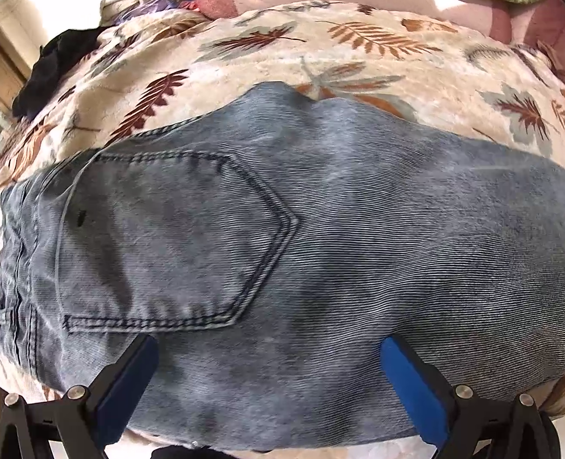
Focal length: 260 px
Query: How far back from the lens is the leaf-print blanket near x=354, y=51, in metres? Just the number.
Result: 0.27
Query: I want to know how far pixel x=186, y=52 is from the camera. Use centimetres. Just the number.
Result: 32
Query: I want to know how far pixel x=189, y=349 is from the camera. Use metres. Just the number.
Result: 0.11
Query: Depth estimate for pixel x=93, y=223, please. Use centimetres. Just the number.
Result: 12
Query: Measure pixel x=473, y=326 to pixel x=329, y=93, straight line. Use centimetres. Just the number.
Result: 22
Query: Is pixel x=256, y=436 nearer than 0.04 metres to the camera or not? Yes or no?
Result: no
